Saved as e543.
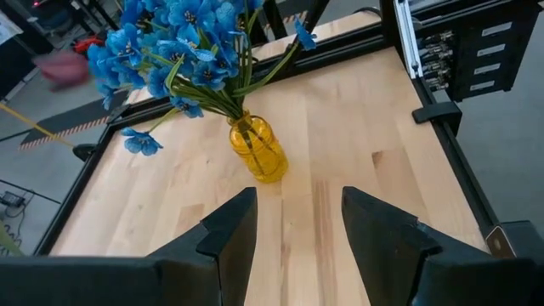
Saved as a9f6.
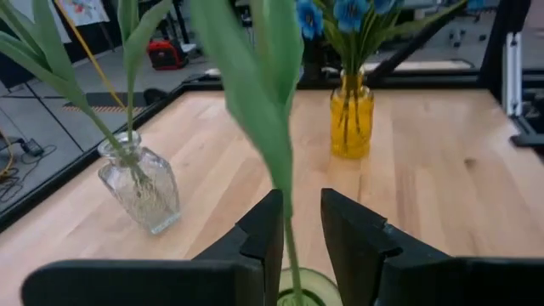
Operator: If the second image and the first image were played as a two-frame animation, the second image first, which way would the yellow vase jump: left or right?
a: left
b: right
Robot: a
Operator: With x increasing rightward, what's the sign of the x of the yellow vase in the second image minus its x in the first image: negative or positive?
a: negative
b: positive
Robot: b
